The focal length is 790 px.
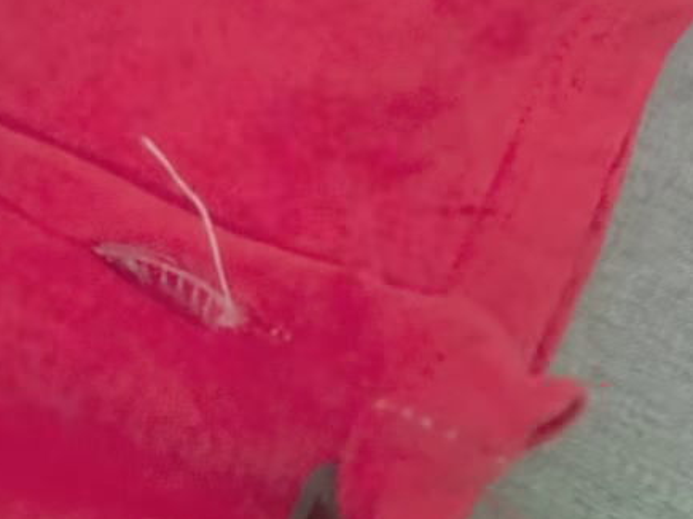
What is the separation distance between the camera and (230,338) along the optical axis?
0.391ft

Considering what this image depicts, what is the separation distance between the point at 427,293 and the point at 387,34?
4.9cm

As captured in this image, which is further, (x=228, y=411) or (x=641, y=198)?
(x=641, y=198)

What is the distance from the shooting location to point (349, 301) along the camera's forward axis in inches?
4.72

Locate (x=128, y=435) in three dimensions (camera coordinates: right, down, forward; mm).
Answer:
(-32, 26, 113)

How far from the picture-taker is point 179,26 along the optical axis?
0.470 ft

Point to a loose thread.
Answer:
(187, 196)

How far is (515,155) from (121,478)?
0.083 meters

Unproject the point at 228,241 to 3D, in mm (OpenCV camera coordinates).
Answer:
(-19, -3, 126)

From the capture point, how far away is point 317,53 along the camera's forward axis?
0.142 m

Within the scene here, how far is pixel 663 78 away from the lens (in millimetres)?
158

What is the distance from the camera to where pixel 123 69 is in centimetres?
13.9

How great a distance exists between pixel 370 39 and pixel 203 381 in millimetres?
68

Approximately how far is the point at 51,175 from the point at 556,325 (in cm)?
8.6

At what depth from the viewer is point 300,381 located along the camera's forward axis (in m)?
0.115

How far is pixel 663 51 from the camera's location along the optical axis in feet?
0.490
